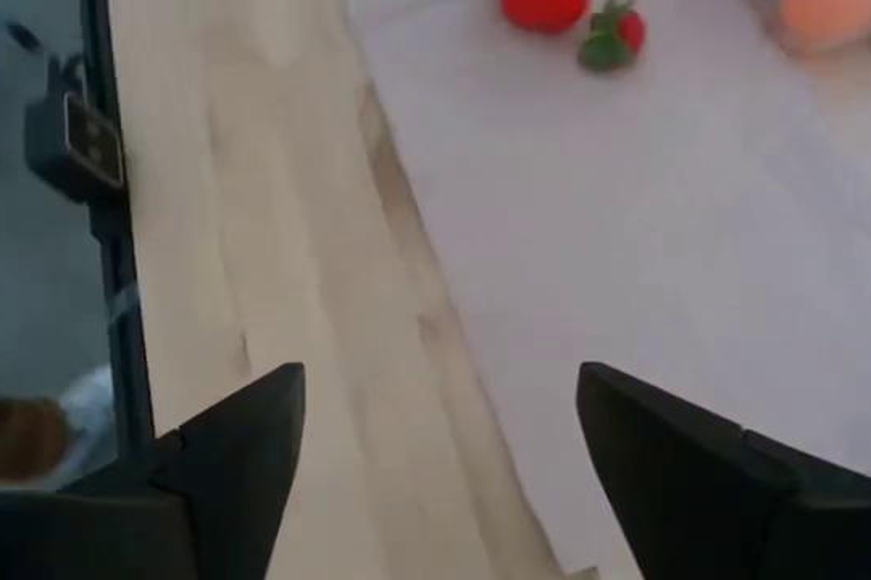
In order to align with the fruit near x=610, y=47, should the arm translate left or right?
It's right for the fruit near x=610, y=47.
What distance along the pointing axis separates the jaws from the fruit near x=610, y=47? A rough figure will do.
23 cm from the fingertips.
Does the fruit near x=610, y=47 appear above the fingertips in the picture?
Yes.
